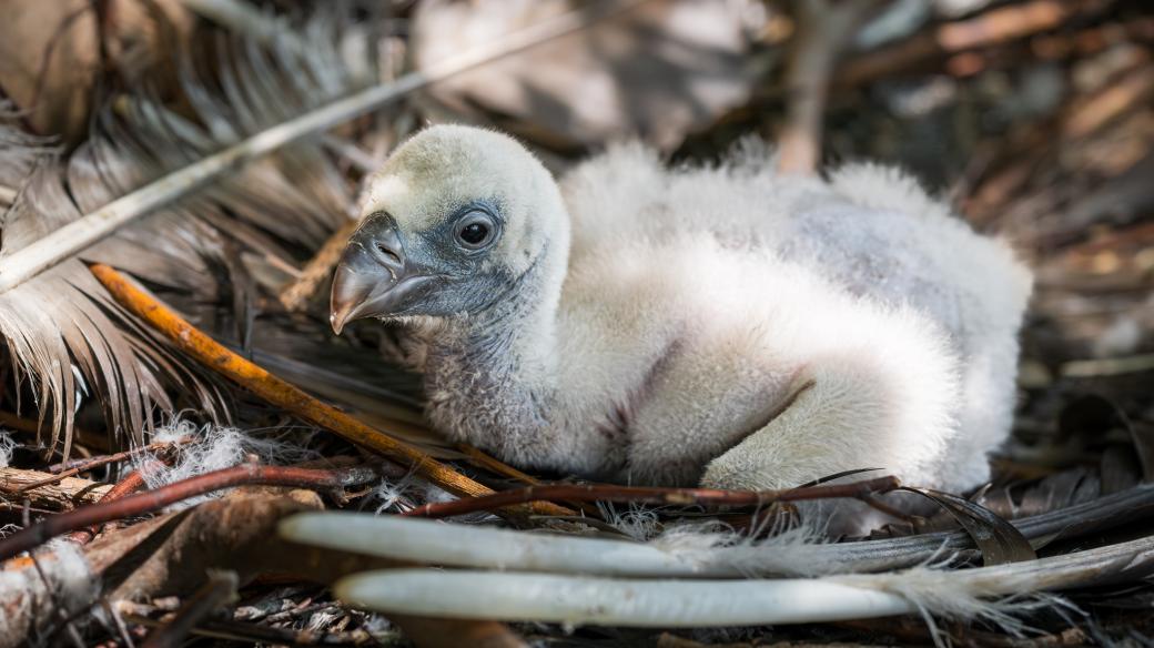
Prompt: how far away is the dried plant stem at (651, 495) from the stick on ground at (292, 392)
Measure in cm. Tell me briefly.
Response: Best guess: 9.9 cm.

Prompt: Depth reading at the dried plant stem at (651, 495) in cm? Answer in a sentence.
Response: I'd estimate 33.8 cm.

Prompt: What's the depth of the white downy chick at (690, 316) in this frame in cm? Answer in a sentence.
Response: That's 39.0 cm.

